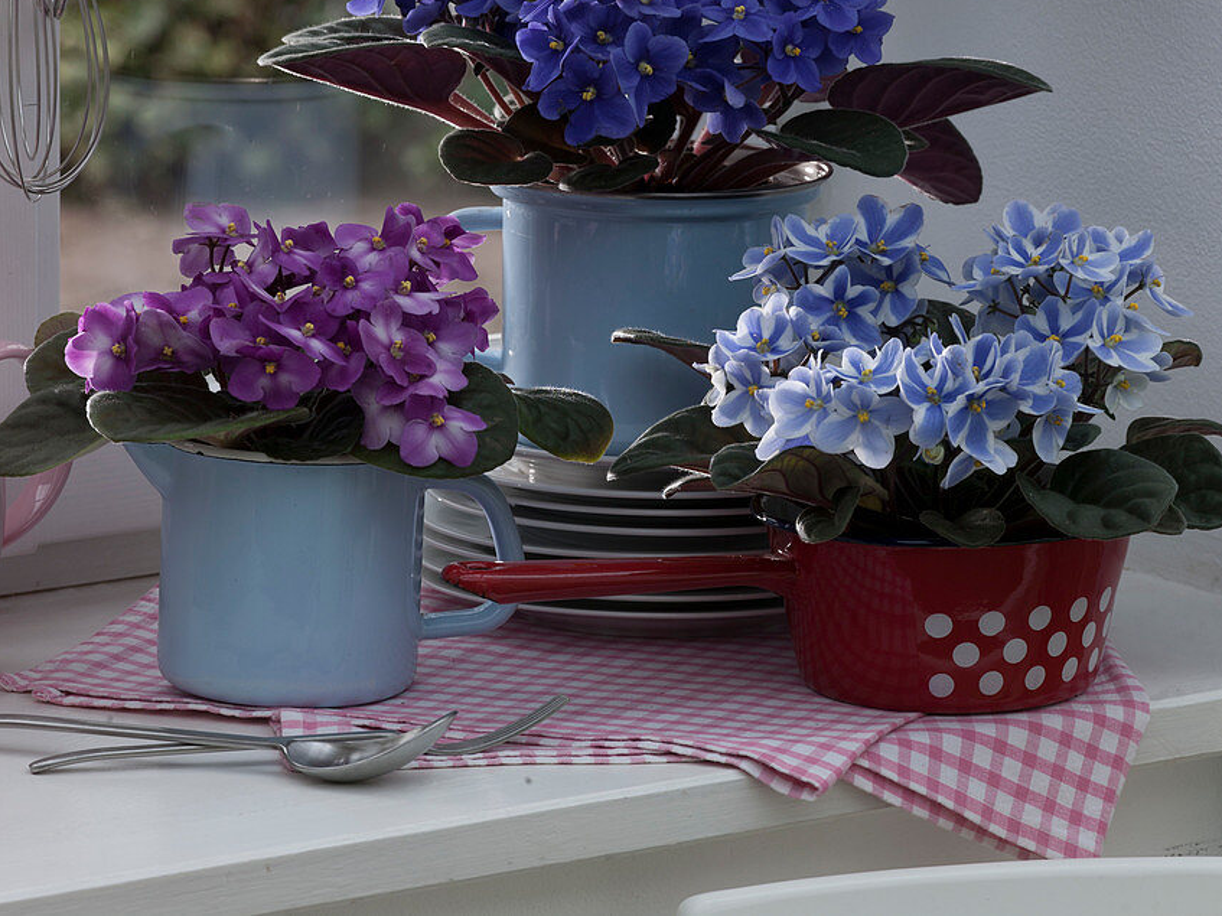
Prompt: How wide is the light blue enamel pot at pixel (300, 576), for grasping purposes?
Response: 9.7 centimetres

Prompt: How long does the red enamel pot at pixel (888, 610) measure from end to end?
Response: 26.3 centimetres

